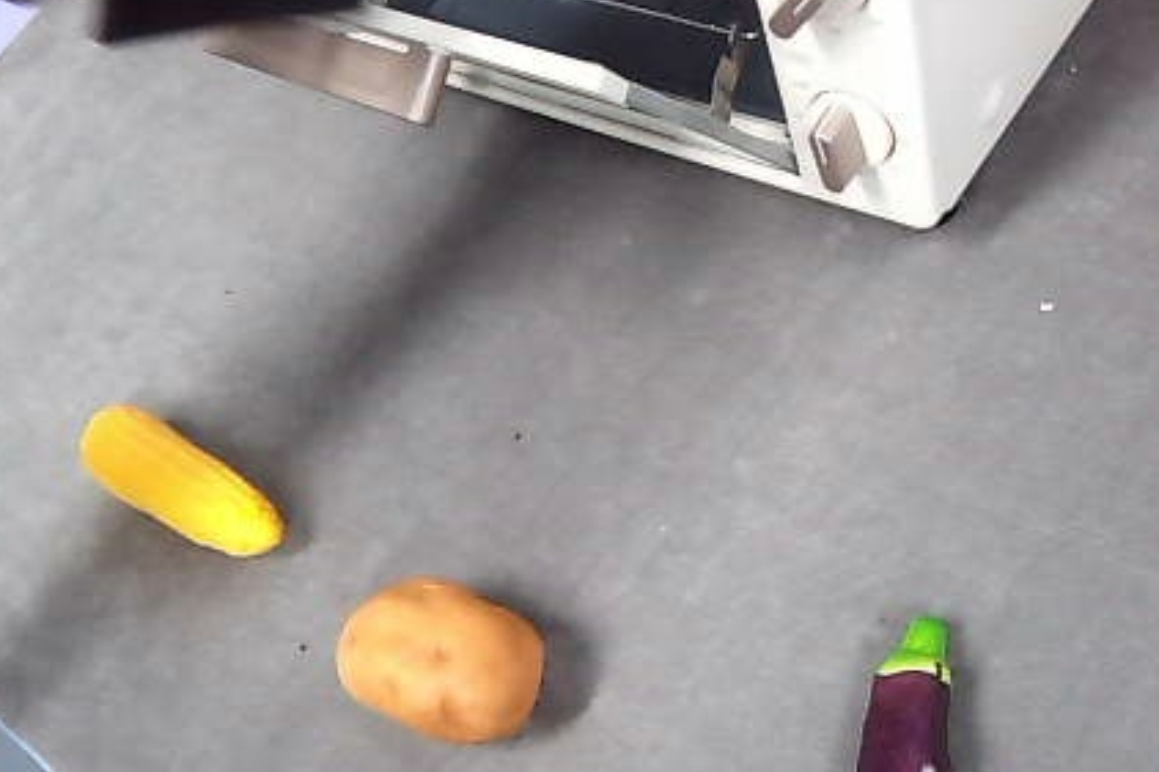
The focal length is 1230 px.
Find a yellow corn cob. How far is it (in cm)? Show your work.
Pixel: (177, 482)
Endpoints: (162, 522), (204, 449)
Size in pixels = √((204 − 162)² + (522 − 449)²) = 84 px
Real size ≈ 4.1 cm
Distance from the camera = focal length × real size ÷ size in pixels = 1230 × 4.1 ÷ 84 = 60.0 cm
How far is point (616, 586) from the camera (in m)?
0.525
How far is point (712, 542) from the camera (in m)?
0.517
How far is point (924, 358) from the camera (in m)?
0.517
